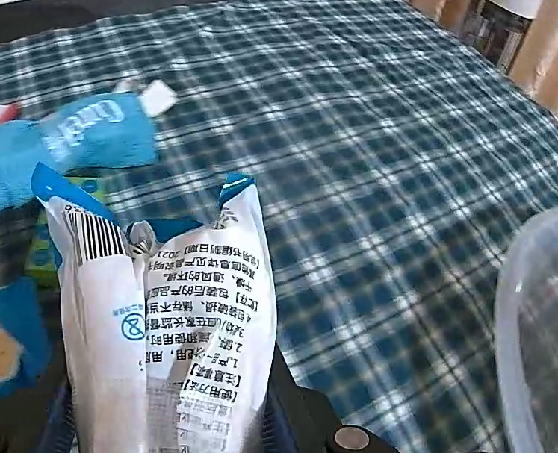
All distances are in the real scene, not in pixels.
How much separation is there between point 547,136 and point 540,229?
182 millimetres

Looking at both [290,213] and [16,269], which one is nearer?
[16,269]

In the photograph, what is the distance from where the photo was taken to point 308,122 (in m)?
0.30

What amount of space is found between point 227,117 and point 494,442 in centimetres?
24.6

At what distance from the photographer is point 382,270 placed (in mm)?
238

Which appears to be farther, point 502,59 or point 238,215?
point 502,59

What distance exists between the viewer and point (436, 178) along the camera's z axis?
0.29 meters

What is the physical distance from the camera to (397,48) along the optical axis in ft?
1.32

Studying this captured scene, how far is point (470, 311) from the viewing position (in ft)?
0.76

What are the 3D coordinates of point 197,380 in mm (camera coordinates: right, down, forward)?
(-15, 31, 88)

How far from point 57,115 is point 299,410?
19.0cm

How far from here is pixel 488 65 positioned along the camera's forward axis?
0.43m

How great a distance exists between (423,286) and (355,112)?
141mm

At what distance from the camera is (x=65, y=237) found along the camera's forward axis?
0.10 m

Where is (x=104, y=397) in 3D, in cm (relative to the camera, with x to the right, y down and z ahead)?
(-3.2, 3.3, 8.0)

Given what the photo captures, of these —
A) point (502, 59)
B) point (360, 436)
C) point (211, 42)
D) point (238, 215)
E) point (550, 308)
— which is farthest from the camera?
point (502, 59)

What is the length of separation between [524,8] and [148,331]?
0.67m

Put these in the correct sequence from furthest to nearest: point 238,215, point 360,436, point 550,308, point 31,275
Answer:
point 550,308 > point 31,275 > point 238,215 > point 360,436

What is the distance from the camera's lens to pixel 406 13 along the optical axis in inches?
18.63

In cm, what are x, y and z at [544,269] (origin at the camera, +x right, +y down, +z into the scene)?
(17.2, 2.5, 25.9)

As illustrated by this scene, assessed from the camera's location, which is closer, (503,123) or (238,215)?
(238,215)

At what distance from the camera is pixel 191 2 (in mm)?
403

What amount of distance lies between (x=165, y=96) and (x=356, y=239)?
0.423ft
